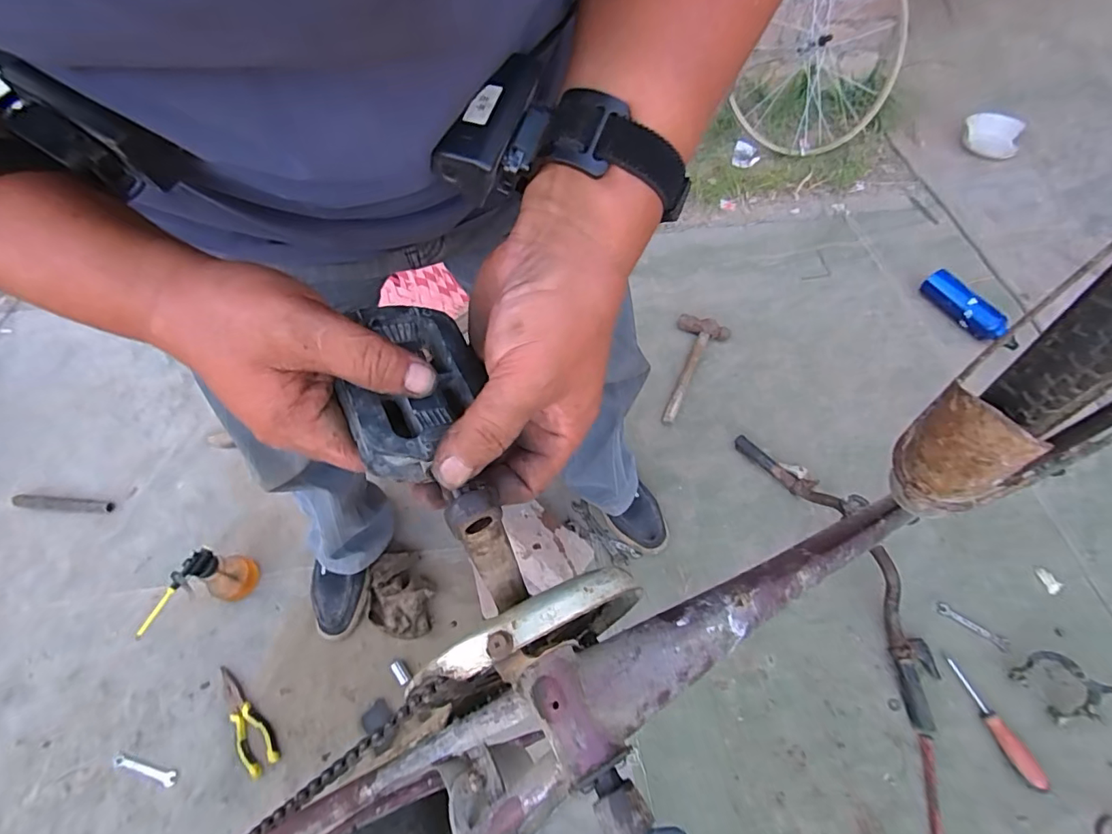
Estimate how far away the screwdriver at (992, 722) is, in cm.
78.3
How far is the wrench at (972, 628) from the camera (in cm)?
86.1
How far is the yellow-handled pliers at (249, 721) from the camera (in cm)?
86.0
